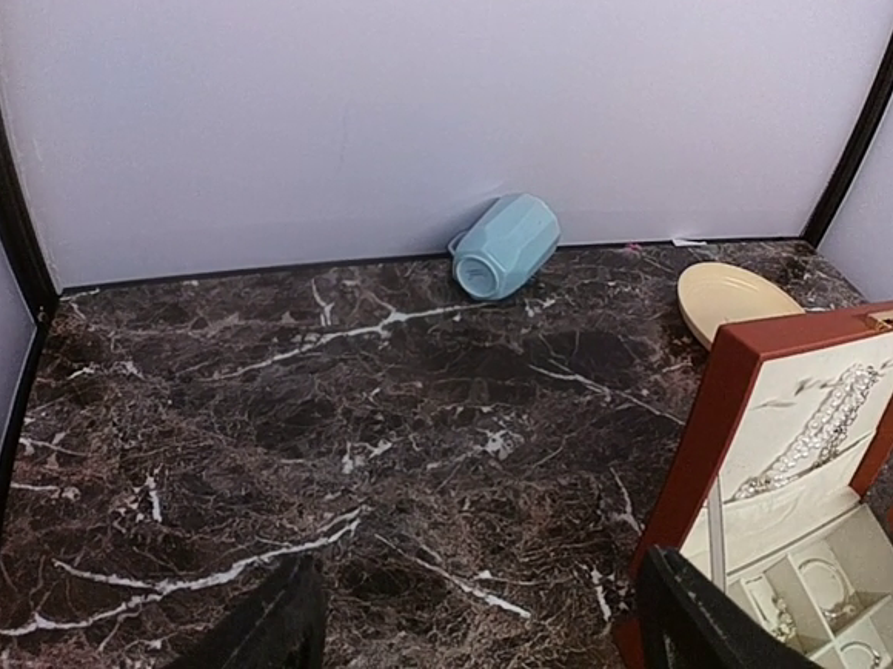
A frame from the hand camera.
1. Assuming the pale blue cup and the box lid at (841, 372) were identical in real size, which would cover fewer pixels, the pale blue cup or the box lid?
the pale blue cup
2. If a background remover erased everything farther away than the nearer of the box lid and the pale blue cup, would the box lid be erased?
no
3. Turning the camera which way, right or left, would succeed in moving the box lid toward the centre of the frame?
right
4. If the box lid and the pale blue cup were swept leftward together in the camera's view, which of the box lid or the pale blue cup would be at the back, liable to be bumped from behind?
the box lid
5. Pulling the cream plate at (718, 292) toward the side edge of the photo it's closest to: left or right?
right
